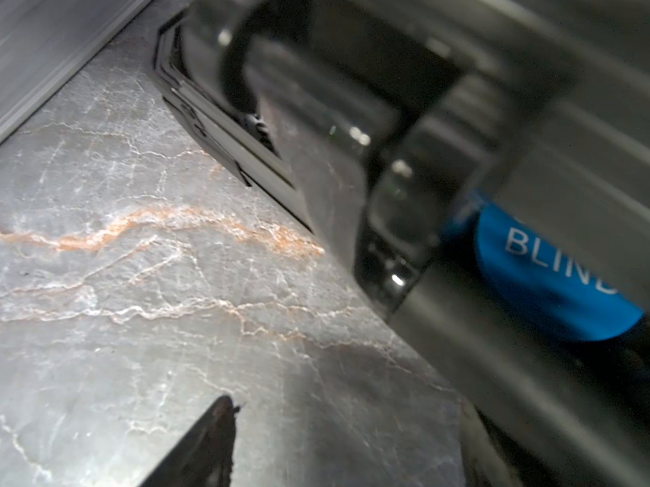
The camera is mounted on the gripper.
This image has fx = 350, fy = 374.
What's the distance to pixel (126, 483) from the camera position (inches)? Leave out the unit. 4.8
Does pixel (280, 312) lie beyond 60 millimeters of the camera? Yep.
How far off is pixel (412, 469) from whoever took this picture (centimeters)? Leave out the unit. 11.5
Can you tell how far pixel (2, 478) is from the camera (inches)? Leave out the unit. 5.0
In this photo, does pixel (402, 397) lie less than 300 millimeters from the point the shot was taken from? Yep.
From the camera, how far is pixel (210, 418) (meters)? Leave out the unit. 0.089
